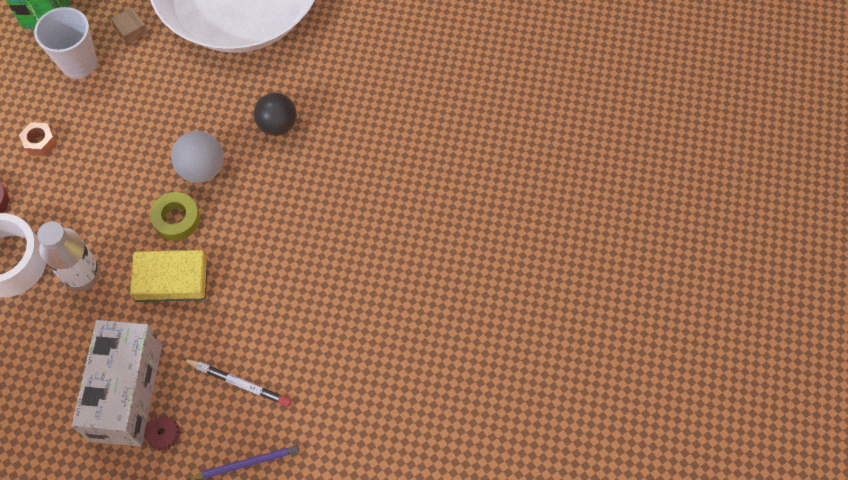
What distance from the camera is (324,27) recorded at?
1.493 metres

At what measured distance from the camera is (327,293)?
4.362 ft

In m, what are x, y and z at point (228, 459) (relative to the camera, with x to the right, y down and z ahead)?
(-0.229, 0.257, 1.244)

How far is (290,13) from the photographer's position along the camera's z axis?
4.914ft

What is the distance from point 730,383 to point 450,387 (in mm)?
339

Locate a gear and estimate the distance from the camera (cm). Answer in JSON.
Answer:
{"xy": [158, 428], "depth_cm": 124.4}

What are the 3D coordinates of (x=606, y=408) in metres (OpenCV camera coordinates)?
(0.219, 0.202, 1.271)

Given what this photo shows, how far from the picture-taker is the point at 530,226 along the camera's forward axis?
1.369 m

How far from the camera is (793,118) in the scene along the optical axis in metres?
1.436

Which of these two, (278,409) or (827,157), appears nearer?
(278,409)

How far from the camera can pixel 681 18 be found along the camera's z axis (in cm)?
150.2

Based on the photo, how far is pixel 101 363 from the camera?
121.3 centimetres

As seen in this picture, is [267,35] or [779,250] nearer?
[779,250]

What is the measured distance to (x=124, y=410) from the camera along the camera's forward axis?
119.1 cm

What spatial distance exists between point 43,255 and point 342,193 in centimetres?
37.7

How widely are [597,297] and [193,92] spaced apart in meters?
0.610

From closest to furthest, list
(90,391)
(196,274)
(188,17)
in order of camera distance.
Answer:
(90,391) < (196,274) < (188,17)

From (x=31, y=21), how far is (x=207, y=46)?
26.0 centimetres
